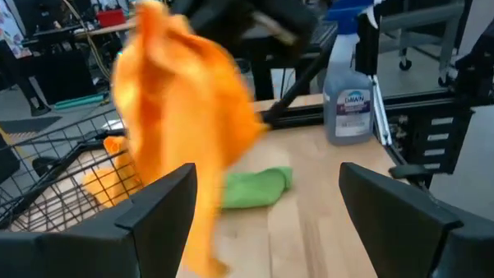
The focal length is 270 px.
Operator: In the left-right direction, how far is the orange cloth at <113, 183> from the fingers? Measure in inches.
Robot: Left 9.2 in
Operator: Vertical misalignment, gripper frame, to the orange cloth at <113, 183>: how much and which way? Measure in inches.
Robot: Down 7.2 in
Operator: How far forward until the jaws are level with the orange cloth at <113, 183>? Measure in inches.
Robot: Approximately 11.9 in
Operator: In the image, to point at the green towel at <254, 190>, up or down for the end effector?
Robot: Down
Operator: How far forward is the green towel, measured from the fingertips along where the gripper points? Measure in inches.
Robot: Approximately 11.8 in
